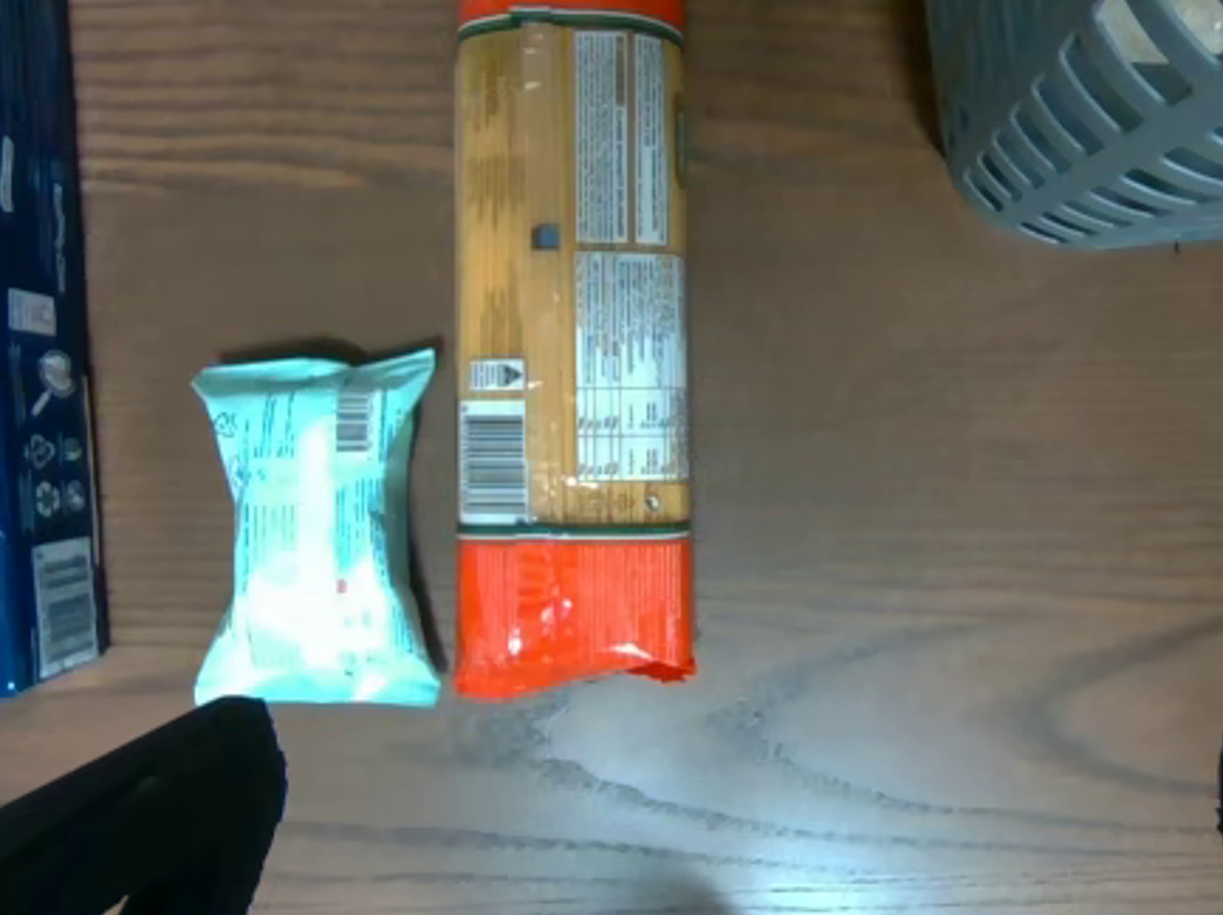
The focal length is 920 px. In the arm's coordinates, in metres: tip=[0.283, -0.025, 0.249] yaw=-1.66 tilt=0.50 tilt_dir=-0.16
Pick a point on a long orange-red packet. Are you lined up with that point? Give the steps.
Long orange-red packet: at (571, 125)
Where the gripper would land: (683, 546)
Gap right in the image ≈ -0.040 m
Gap up in the image ≈ 0.146 m
Image right, in the arm's axes = (cos(yaw), sin(yaw)) = (cos(-1.66), sin(-1.66)) = (-0.089, -0.996)
Image up, in the arm's axes = (-sin(yaw), cos(yaw)) = (0.996, -0.089)
Move = gap right × image right + gap up × image up = -0.040 × (-0.089, -0.996) + 0.146 × (0.996, -0.089) = (0.149, 0.027) m
Target = tip + move = (0.283, -0.025) + (0.149, 0.027) = (0.432, 0.002) m
Distance to move = √(0.149² + 0.027²) = 0.151 m
Lined up (within 0.02 m)? 0.151 ≥ 0.02, so no
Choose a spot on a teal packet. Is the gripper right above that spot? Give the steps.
Teal packet: at (320, 639)
Where the gripper would land: (683, 546)
Gap right in the image ≈ -0.127 m
Gap up in the image ≈ -0.033 m
Image right, in the arm's axes = (cos(yaw), sin(yaw)) = (cos(-1.66), sin(-1.66)) = (-0.089, -0.996)
Image up, in the arm's axes = (-sin(yaw), cos(yaw)) = (0.996, -0.089)
Move = gap right × image right + gap up × image up = -0.127 × (-0.089, -0.996) + (-0.033) × (0.996, -0.089) = (-0.022, 0.129) m
Target = tip + move = (0.283, -0.025) + (-0.022, 0.129) = (0.261, 0.104) m
Distance to move = √((-0.022)² + 0.129²) = 0.131 m
Lined up (within 0.02 m)? 0.131 ≥ 0.02, so no
